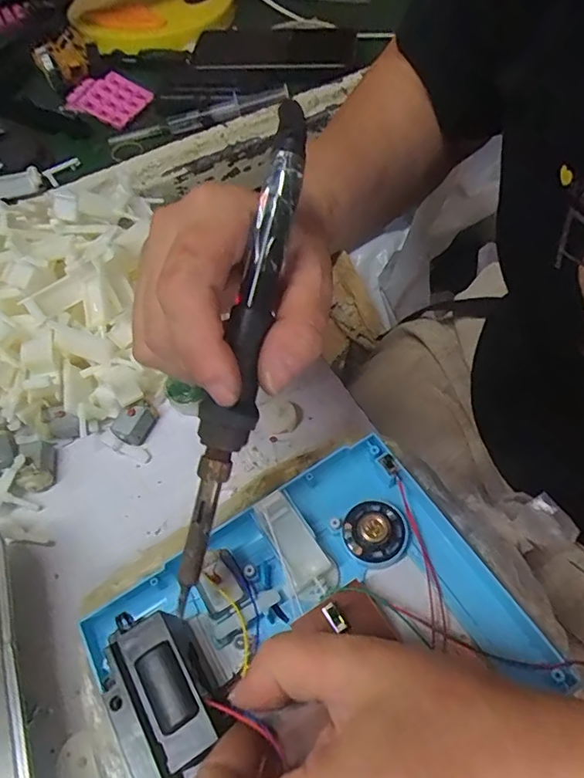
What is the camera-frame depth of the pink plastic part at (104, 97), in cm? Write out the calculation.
Edges: (78, 85), (141, 112)
Actual span parallel to the image plane ≈ 7.0 cm
Apparent span = √((141 − 78)² + (112 − 85)²) = 69 px
Focal length ≈ 520 px
Depth = focal length × actual span ÷ apparent span = 520 × 7.0 ÷ 69 = 52.8 cm
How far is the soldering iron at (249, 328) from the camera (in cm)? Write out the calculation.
Edges: (281, 104), (181, 618)
Actual span parallel to the image plane ≈ 20.4 cm
Apparent span = √((281 − 181)² + (618 − 104)²) = 524 px
Depth = focal length × actual span ÷ apparent span = 520 × 20.4 ÷ 524 = 20.2 cm
